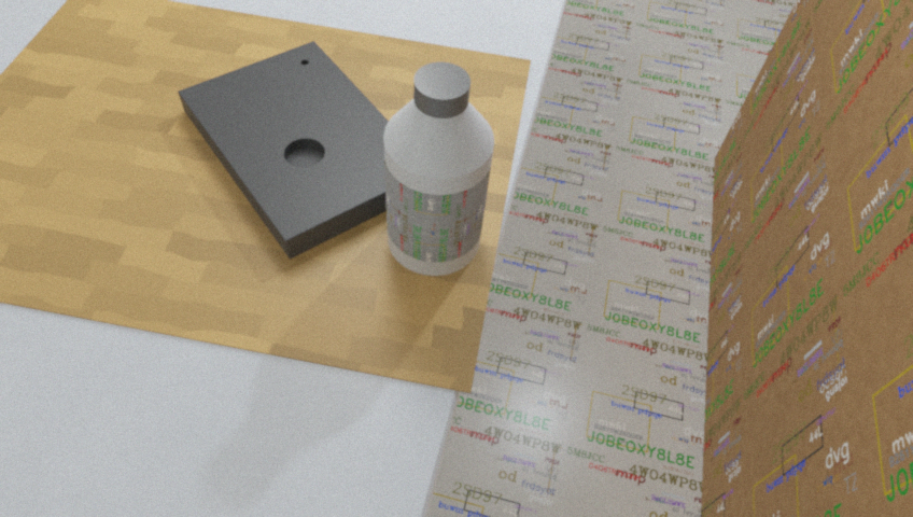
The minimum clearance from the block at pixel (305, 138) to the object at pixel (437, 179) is 6 millimetres.
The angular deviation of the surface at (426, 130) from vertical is 35 deg.
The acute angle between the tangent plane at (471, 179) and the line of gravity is 0 deg.
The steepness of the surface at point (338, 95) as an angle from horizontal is 0 deg.
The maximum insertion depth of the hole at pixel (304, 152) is 9 millimetres.
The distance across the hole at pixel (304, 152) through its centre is 29 millimetres.
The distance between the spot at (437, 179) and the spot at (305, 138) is 156 millimetres.
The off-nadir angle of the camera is 36 deg.
